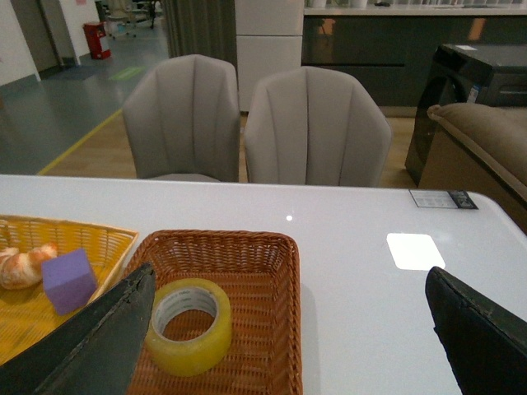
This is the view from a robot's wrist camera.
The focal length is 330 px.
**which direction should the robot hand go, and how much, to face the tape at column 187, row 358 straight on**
Needs 95 mm to the left and 268 mm down to point at the tape.

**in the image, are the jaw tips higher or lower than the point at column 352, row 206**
In the image, the jaw tips appear lower than the point at column 352, row 206.

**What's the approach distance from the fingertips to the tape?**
I'd say 153 mm.

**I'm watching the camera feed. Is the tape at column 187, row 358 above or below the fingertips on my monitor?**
The tape at column 187, row 358 appears below the fingertips in the image.

